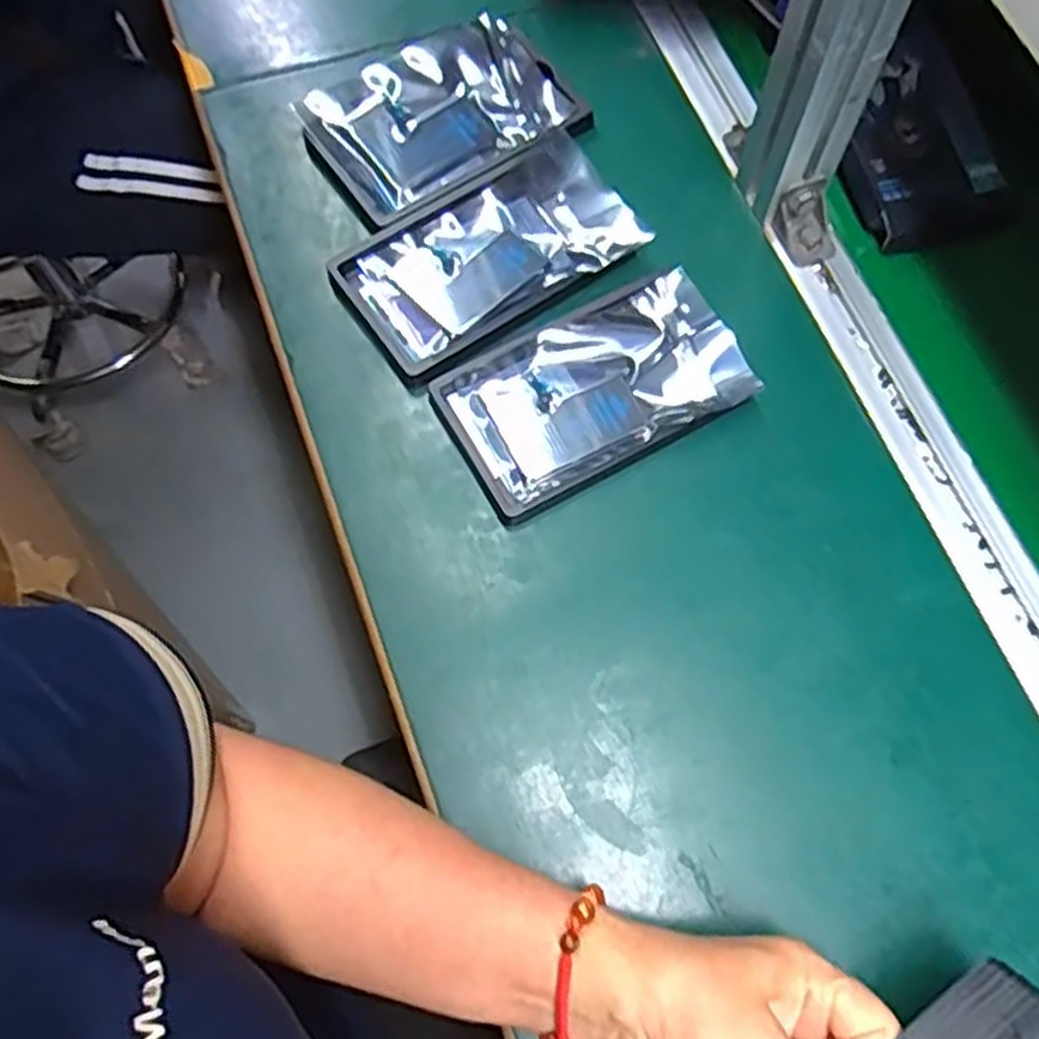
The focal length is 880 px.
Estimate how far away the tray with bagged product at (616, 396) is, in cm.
49.0
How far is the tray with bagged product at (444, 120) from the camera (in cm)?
54.7
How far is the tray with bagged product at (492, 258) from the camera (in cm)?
51.7
